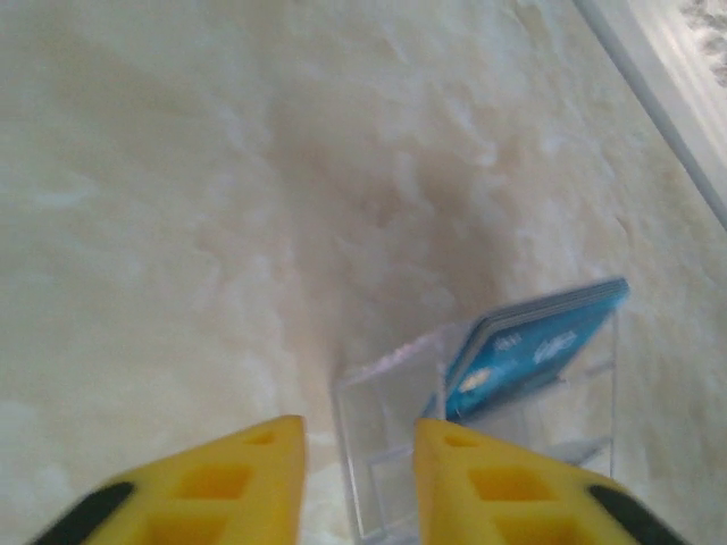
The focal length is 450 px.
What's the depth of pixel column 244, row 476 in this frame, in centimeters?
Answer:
6.9 centimeters
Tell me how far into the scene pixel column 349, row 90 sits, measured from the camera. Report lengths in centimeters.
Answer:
19.8 centimeters
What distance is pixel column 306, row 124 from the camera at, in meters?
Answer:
0.184 meters
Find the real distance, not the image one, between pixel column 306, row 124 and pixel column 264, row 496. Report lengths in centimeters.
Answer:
15.4 centimeters
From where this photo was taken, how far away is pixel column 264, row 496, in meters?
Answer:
0.062 meters
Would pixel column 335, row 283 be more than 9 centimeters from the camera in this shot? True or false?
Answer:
True
